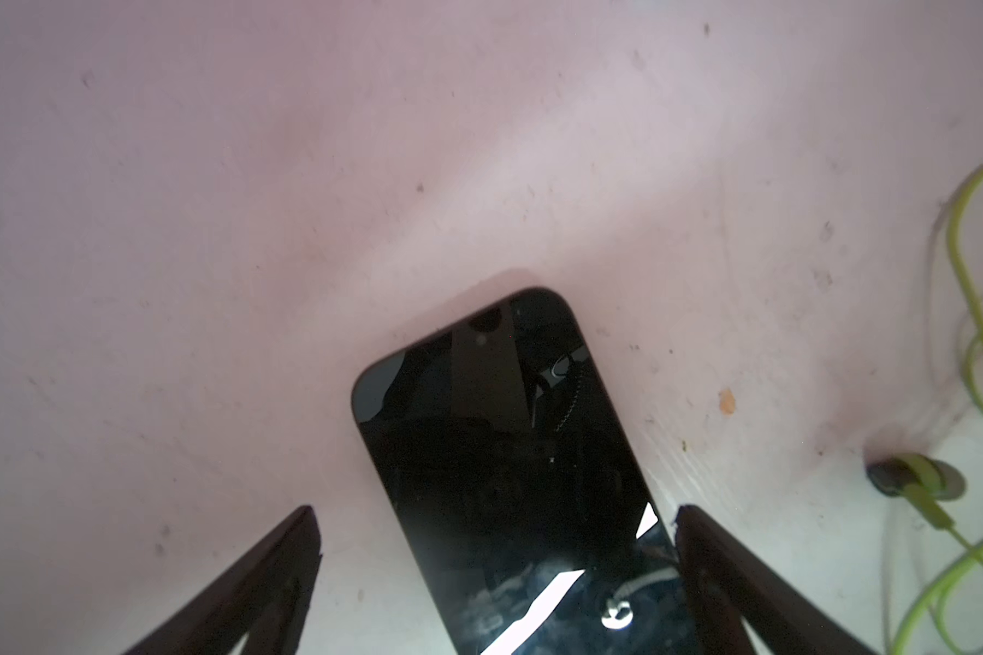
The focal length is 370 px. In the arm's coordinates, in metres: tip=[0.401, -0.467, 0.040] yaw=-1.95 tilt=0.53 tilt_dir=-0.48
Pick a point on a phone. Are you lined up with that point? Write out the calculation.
Phone: pixel (495, 440)
Going straight down, the gripper lands at: (491, 494)
Offset right in the picture ≈ 0.001 m
Offset up in the picture ≈ 0.017 m
Picture right, in the arm's axes = (cos(yaw), sin(yaw)) = (cos(-1.95), sin(-1.95)) = (-0.370, -0.929)
Picture up, in the arm's axes = (-sin(yaw), cos(yaw)) = (0.929, -0.370)
Move = offset right × picture right + offset up × picture up = 0.001 × (-0.370, -0.929) + 0.017 × (0.929, -0.370) = (0.015, -0.007) m
New position = tip + move = (0.401, -0.467) + (0.015, -0.007) = (0.416, -0.474) m
Length of the move = √(0.015² + (-0.007)²) = 0.017 m
Lined up (within 0.02 m)? 0.017 < 0.02, so yes
